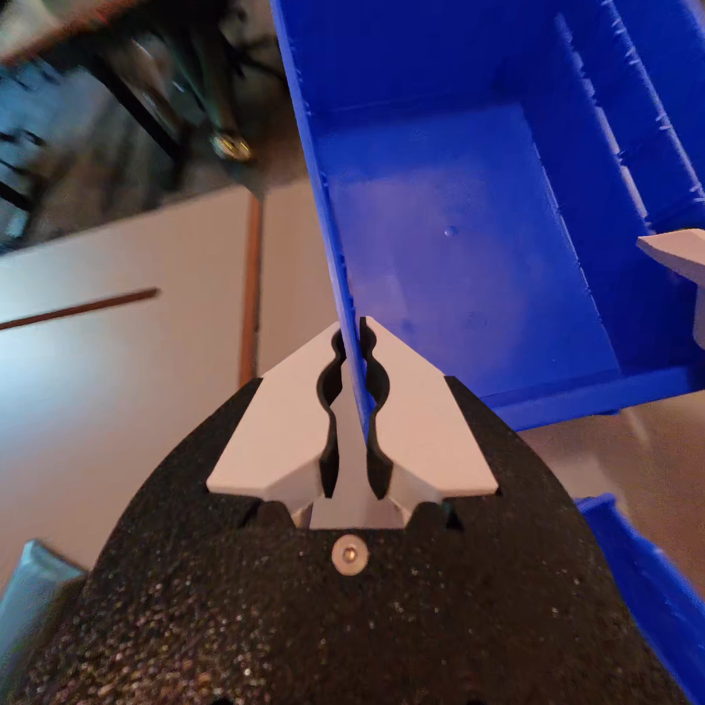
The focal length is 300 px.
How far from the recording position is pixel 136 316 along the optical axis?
45.8 centimetres

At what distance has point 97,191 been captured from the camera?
200.4 cm

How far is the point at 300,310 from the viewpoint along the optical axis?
415 millimetres

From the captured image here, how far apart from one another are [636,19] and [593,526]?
32.8 centimetres

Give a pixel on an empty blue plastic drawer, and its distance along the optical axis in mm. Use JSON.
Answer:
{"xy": [477, 248], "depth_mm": 231}

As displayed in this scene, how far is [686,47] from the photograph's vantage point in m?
0.152

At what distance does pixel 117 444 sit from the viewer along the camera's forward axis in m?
0.394

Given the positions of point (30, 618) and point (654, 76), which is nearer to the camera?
point (654, 76)

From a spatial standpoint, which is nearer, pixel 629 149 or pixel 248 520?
pixel 248 520

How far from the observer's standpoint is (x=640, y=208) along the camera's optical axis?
0.185 metres

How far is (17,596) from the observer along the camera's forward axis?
347 mm

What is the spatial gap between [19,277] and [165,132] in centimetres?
175.2

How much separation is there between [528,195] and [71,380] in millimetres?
635

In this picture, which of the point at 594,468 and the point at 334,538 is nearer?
the point at 334,538

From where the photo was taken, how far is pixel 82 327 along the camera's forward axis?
48.2 cm

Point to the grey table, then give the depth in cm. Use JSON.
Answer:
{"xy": [133, 362], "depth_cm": 43.1}

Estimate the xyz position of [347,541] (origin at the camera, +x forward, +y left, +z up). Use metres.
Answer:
(0.052, 0.001, -0.033)

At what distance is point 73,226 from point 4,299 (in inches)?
77.11

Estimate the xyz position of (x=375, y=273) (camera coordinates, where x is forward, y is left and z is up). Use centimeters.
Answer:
(22.6, -1.7, 6.1)
